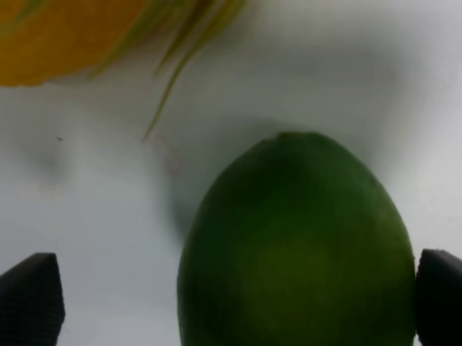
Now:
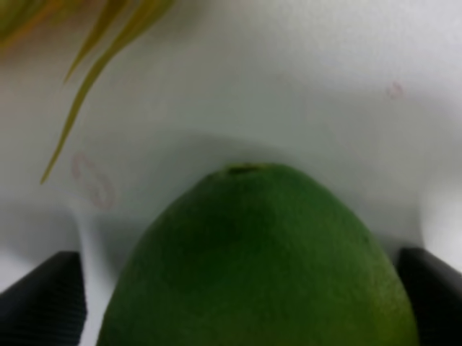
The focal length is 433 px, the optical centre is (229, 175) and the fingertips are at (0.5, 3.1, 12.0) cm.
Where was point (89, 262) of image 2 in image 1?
[162, 223]
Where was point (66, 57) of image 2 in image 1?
[154, 59]
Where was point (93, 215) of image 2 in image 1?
[165, 181]
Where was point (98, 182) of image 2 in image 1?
[170, 154]
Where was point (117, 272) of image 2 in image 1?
[184, 232]
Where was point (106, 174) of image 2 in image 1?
[177, 147]
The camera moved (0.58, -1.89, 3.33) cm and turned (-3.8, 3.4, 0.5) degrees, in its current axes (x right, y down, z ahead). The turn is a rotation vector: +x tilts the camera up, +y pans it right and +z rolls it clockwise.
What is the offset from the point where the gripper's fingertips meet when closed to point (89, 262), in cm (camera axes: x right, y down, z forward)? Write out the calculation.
In image 1: (162, 223)
Lens distortion: small
With the camera's turn undone = (162, 223) rotated by (3.8, -3.4, -0.5) degrees = (136, 195)
Disparity in y = 195 − 262 = -67 px
Pixels from centre = 195 − 175 = 20 px
Depth = (focal length × move down − pixels from centre × move ahead) ÷ disparity = (433 × (-1.89) − 20 × 3.33) ÷ (-67) = (-818.37 − 66.6) ÷ (-67) = -884.97 ÷ (-67) = 13.2 cm
Right of the camera = (x − centre x) × depth ÷ focal length = (89 − 229) × 13.2 ÷ 433 = -4.3 cm
Down from the camera = (y − centre y) × depth ÷ focal length = (262 − 175) × 13.2 ÷ 433 = 2.7 cm
From the fingertips = (right, down, depth) − fingertips = (-4.3, 2.7, 13.2) − (0.5, 3.1, 12.0) = (-4.8, -0.4, 1.2) cm
Between the fingers? maybe
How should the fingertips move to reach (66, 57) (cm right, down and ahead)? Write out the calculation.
In image 1: (154, 59)
Lens distortion: small
With the camera's turn undone = (154, 59) rotated by (3.8, -3.4, -0.5) degrees = (124, 27)
Disparity in x = 124 − 66 = 58 px
Pixels from centre = 124 − 229 = -105 px
Depth = (focal length × move right − pixels from centre × move ahead) ÷ disparity = (433 × 0.58 − (-105) × 3.33) ÷ 58 = (251.14 − (-349.65)) ÷ 58 = 600.79 ÷ 58 = 10.4 cm
Right of the camera = (x − centre x) × depth ÷ focal length = (66 − 229) × 10.4 ÷ 433 = -3.9 cm
Down from the camera = (y − centre y) × depth ÷ focal length = (57 − 175) × 10.4 ÷ 433 = -2.8 cm
From the fingertips = (right, down, depth) − fingertips = (-3.9, -2.8, 10.4) − (0.5, 3.1, 12.0) = (-4.4, -5.9, -1.6) cm
Between the fingers? no
